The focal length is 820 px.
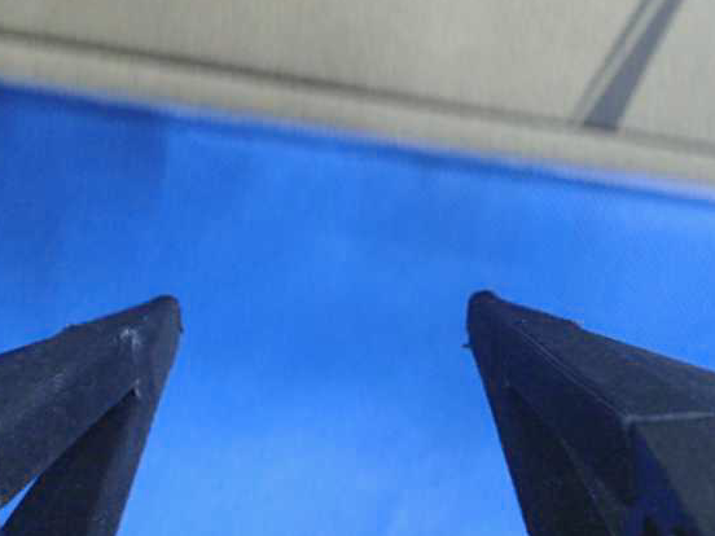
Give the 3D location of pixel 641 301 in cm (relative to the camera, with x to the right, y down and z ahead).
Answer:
(7.1, 0.8, 20.8)

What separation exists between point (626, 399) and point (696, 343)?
0.385ft

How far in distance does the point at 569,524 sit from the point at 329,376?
0.094m

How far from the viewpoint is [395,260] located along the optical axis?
0.673ft

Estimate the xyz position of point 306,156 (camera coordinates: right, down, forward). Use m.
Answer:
(-0.012, -0.027, 0.199)

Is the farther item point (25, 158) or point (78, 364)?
point (25, 158)

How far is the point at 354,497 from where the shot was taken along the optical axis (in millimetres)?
217

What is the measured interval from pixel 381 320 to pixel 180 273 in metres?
0.052

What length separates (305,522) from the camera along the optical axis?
0.714 ft

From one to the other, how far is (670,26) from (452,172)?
0.077 meters

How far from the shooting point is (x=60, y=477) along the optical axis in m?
0.131

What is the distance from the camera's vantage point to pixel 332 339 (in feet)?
0.687

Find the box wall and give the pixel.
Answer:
[332, 36]

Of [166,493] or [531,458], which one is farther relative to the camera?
[166,493]

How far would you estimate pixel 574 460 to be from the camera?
0.131 m

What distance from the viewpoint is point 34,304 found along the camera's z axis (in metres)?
0.204

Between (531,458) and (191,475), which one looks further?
(191,475)

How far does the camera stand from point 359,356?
0.692 ft
